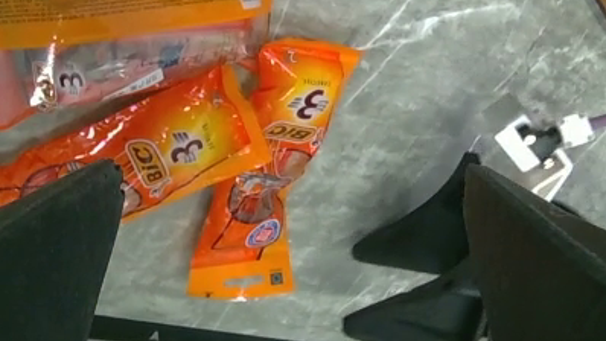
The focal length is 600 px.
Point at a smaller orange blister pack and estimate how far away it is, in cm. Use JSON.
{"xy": [241, 261], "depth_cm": 37.7}
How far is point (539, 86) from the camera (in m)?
0.505
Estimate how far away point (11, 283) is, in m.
0.095
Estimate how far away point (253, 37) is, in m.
0.331
